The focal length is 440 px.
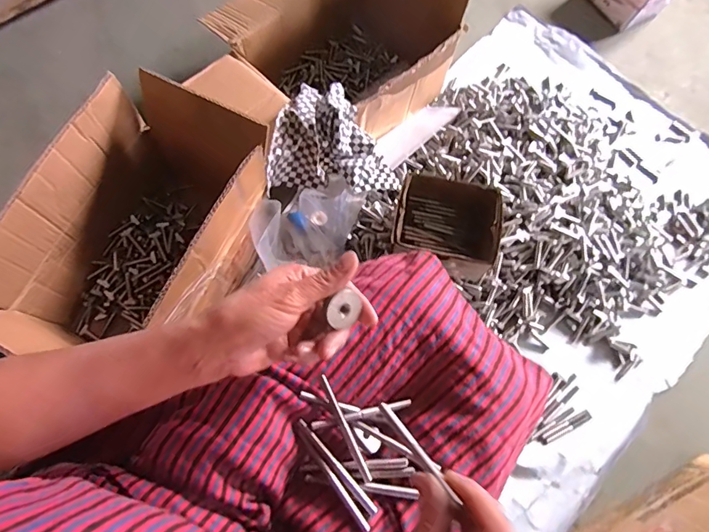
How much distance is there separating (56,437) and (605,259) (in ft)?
2.773

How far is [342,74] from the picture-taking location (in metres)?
0.879

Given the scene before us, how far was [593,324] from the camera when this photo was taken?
815 mm

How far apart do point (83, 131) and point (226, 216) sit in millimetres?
222

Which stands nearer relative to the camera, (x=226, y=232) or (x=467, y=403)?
(x=467, y=403)

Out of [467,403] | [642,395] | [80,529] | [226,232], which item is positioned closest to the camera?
[80,529]

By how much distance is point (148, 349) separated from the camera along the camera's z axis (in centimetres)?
28.9

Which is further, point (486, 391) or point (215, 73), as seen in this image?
point (215, 73)

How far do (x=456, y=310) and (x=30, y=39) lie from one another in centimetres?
110.8

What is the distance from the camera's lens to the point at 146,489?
340mm

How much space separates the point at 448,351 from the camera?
39.6cm

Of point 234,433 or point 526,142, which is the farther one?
point 526,142

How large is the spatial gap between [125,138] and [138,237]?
0.564 feet

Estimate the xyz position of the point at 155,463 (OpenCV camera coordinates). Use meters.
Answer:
(-0.162, 0.160, 0.345)

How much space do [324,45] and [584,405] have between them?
85.0 cm

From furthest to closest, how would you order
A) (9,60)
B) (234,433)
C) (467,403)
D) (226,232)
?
1. (9,60)
2. (226,232)
3. (467,403)
4. (234,433)

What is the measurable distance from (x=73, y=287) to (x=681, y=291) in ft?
3.610

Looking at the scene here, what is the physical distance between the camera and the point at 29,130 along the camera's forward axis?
0.909 metres

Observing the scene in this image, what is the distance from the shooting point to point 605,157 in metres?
0.946

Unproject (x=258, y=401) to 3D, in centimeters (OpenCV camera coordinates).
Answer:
(-8.1, 11.2, 35.9)

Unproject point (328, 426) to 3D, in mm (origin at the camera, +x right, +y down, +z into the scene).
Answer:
(-24, 139, 378)

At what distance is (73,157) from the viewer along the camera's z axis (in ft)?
1.844

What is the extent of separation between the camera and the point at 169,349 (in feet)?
0.951
